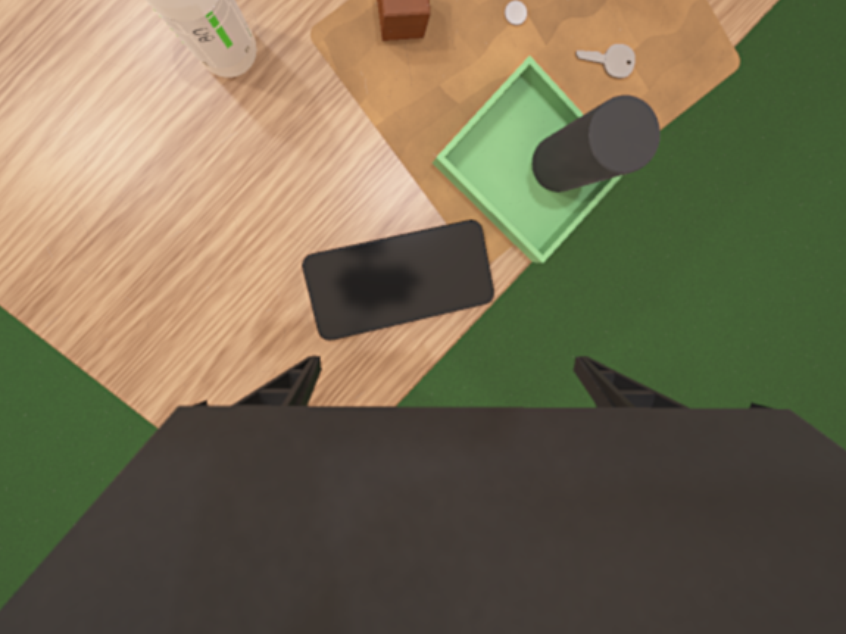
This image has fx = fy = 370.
remaining fingertip advance to the cube	0.221m
remaining fingertip advance to the cylinder	0.153m
remaining fingertip advance to the key	0.269m
remaining fingertip advance to the phone	0.188m
remaining fingertip advance to the tray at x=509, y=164	0.233m
